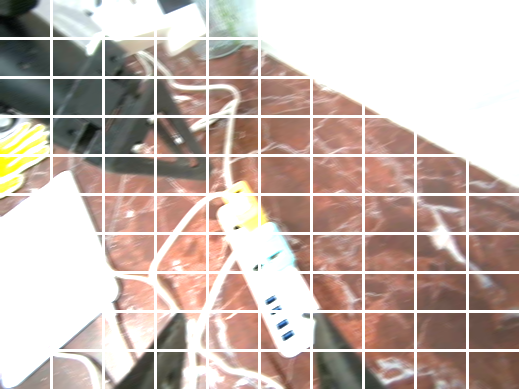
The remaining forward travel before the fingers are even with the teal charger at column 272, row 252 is 8.4 cm.
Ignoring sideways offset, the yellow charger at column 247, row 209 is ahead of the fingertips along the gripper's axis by 11.5 cm.
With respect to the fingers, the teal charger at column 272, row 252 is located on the right.
